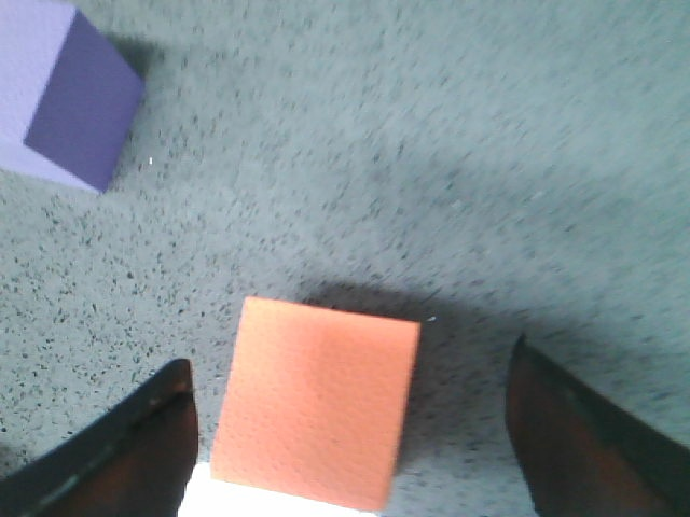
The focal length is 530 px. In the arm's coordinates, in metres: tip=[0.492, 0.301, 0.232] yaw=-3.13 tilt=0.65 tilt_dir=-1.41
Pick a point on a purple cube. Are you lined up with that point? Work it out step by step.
Purple cube: pixel (70, 92)
Spot straight below the gripper: (374, 394)
Offset right in the image ≈ -0.120 m
Offset up in the image ≈ 0.121 m
Image right, in the arm's axes = (cos(yaw), sin(yaw)) = (cos(-3.13), sin(-3.13)) = (-1.000, -0.012)
Image up, in the arm's axes = (-sin(yaw), cos(yaw)) = (0.012, -1.000)
Move = offset right · image right + offset up · image up = -0.120 · (-1.000, -0.012) + 0.121 · (0.012, -1.000) = (0.121, -0.120) m
Target = tip + move = (0.492, 0.301) + (0.121, -0.120) = (0.613, 0.181) m
Length of the move = √(0.121² + (-0.120)²) = 0.170 m
Lined up (within 0.02 m)? 0.170 ≥ 0.02, so no
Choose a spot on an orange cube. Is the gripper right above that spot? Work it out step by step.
Orange cube: pixel (309, 425)
Spot straight below the gripper: (374, 394)
Offset right in the image ≈ -0.021 m
Offset up in the image ≈ -0.009 m
Image right, in the arm's axes = (cos(yaw), sin(yaw)) = (cos(-3.13), sin(-3.13)) = (-1.000, -0.012)
Image up, in the arm's axes = (-sin(yaw), cos(yaw)) = (0.012, -1.000)
Move = offset right · image right + offset up · image up = -0.021 · (-1.000, -0.012) + (-0.009) · (0.012, -1.000) = (0.021, 0.009) m
Target = tip + move = (0.492, 0.301) + (0.021, 0.009) = (0.513, 0.310) m
Length of the move = √(0.021² + 0.009²) = 0.023 m
Lined up (within 0.02 m)? 0.023 ≥ 0.02, so no
